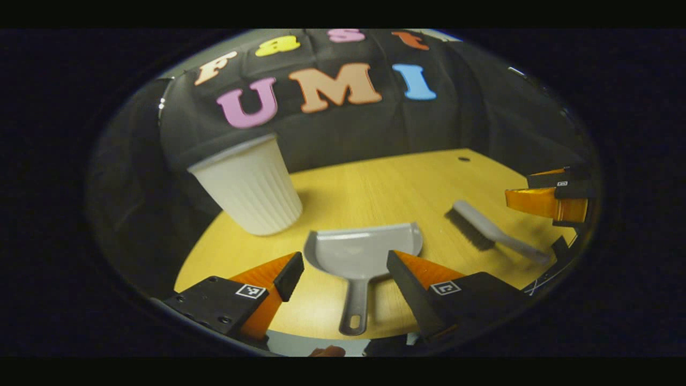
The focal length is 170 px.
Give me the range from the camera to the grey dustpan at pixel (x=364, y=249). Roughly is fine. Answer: 28 cm
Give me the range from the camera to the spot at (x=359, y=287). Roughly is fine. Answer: 19 cm
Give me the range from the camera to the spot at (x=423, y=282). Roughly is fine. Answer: 8 cm
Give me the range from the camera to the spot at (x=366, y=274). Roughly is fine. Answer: 23 cm
